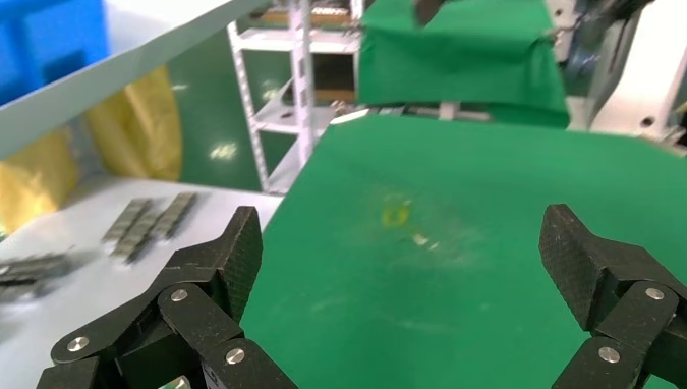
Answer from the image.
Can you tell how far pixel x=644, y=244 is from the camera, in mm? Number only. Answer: 532
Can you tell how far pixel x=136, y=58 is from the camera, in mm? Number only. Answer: 321
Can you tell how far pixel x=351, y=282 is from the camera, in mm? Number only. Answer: 499
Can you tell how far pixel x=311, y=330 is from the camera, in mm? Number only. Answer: 450
